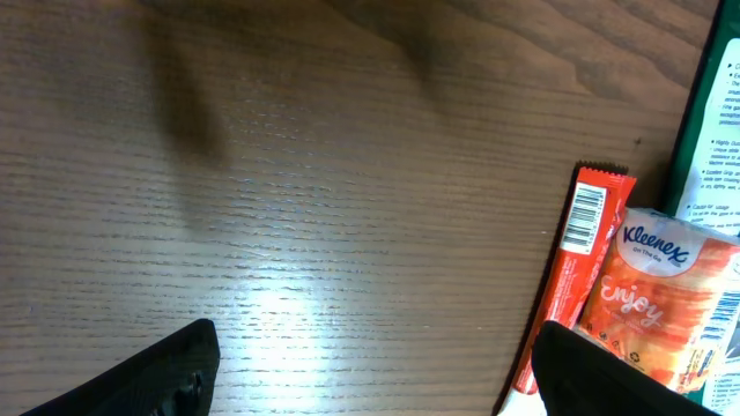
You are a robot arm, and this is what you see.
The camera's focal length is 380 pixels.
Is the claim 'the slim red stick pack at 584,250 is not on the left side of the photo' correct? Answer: Yes.
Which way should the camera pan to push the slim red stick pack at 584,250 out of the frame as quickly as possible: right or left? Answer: Left.
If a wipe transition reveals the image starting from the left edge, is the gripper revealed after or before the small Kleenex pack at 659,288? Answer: Before.
